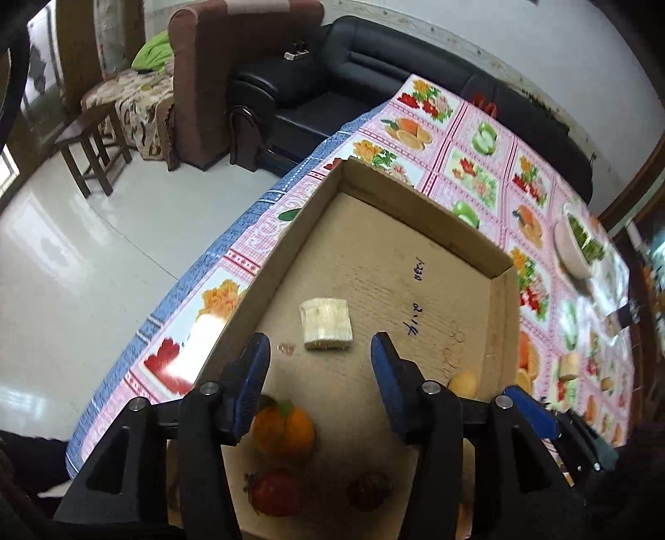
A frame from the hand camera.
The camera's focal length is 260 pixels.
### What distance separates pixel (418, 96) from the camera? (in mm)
approximately 348 mm

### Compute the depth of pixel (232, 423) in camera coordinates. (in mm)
approximately 64 mm

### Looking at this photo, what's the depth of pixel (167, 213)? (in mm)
approximately 1090 mm

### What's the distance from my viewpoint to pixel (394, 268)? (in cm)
approximately 20.8 cm

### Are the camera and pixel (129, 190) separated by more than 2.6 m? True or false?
false

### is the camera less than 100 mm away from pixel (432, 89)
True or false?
false

